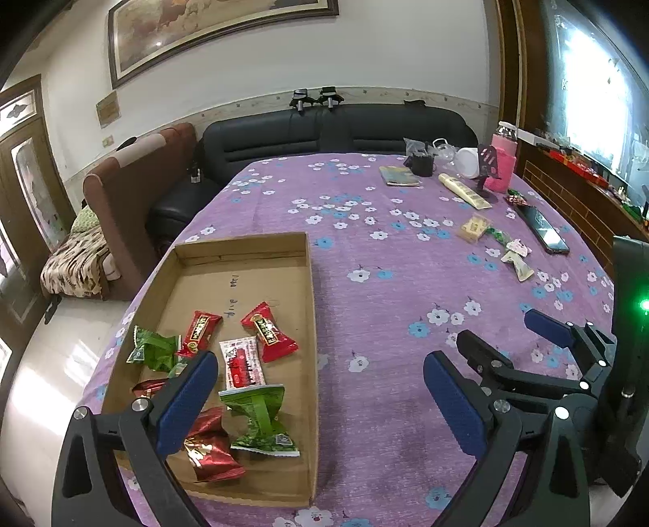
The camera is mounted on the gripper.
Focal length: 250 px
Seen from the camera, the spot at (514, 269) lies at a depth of 29.0 cm.
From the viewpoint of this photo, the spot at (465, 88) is 114.1 cm away.
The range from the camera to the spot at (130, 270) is 110.2 cm.
